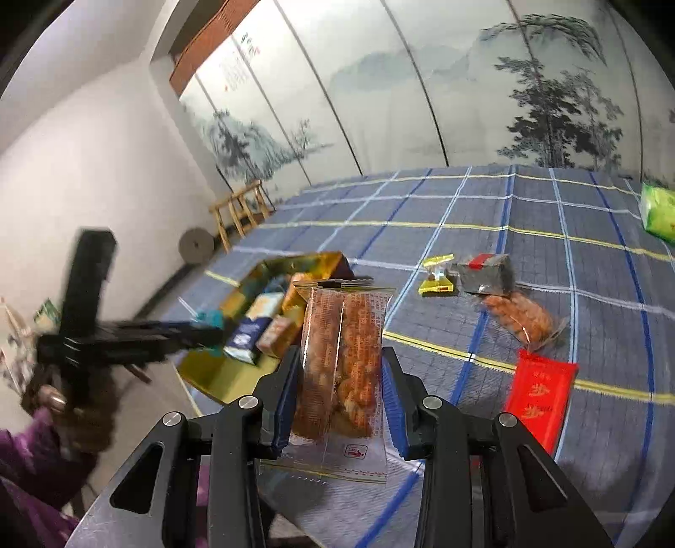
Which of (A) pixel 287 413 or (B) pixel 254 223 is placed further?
(B) pixel 254 223

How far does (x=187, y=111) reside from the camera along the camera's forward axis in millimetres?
1666

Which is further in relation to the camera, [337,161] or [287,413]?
[337,161]

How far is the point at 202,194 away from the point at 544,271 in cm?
354.3

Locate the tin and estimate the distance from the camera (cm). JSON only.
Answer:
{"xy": [203, 371], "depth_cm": 33.2}

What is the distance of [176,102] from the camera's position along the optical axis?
220.6 cm

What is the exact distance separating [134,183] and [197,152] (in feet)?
3.007

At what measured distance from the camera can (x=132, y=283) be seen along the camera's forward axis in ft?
7.879

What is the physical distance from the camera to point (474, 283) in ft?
0.823

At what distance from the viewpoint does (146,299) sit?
2.575 meters

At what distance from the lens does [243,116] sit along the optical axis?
1.501 m

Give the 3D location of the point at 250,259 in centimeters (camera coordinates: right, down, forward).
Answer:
(-21.3, -6.4, 60.0)

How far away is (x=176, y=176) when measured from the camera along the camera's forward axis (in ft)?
8.436

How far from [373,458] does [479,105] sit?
3.806 feet

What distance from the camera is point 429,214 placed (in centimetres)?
43.3

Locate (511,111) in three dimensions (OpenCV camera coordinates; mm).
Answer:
(670, -677, 663)

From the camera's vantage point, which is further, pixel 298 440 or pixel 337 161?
pixel 337 161

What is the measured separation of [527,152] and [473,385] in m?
1.056
